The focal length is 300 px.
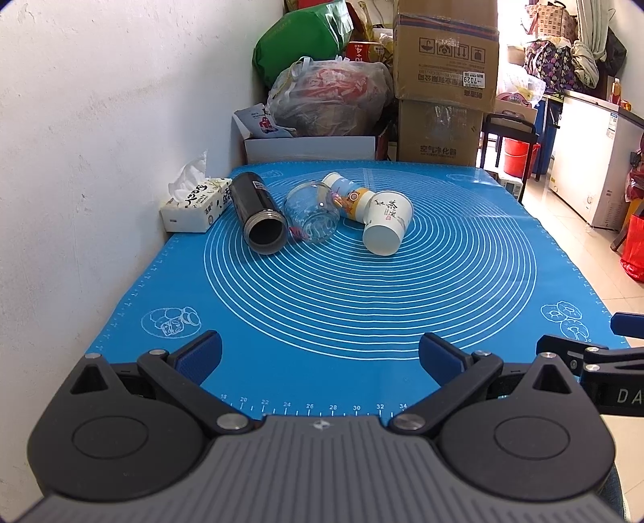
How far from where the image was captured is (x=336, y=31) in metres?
0.777

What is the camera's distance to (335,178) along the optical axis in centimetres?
47.4

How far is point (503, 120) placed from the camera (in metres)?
0.701

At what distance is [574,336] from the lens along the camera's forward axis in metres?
0.254

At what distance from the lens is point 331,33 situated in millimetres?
697

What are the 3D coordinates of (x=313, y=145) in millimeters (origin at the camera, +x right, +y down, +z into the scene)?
(-23, -313, 748)

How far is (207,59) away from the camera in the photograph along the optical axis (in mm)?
534

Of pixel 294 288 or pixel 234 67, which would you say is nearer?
pixel 294 288

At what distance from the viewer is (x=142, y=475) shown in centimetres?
3.8

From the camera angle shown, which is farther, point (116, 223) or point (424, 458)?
point (116, 223)

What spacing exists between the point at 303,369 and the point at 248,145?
2.305ft

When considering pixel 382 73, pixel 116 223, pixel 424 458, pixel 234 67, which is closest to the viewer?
pixel 424 458

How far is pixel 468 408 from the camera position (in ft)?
0.198

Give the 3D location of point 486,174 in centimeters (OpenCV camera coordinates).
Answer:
(43.5, -23.8, 68.8)

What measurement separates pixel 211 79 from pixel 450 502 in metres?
0.773

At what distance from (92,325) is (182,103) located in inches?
17.10

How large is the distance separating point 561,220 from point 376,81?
150.6cm

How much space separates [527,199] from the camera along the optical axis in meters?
1.646

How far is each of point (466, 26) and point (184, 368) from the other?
0.807 meters

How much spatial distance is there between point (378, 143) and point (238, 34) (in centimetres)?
53.3

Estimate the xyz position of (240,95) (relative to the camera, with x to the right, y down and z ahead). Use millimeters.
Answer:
(-240, -493, 755)

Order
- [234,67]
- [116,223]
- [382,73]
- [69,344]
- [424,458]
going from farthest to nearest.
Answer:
[382,73] → [234,67] → [116,223] → [69,344] → [424,458]
